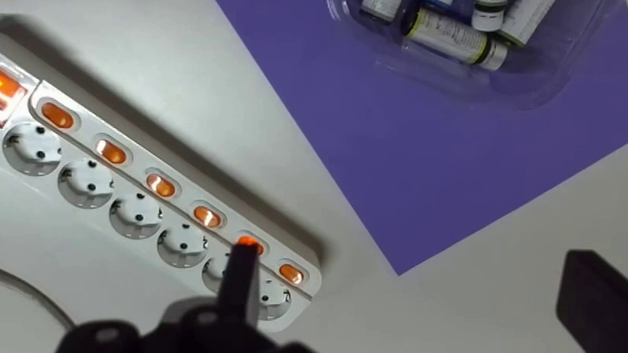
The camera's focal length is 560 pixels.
Quick one: depth of the purple sheet at pixel (x=434, y=155)?
18.3 inches
If I drew a straight line from the purple sheet at pixel (x=434, y=155) to the point at (x=564, y=40), how long would it be?
5.0 inches
Depth check: which is nearer the camera, the point at (x=91, y=60) or the point at (x=396, y=248)?
The point at (x=91, y=60)
Guess how far the point at (x=168, y=207) is from the lens.
16.4 inches
the camera and the point at (x=542, y=132) less than 10 inches apart? True or false?
False
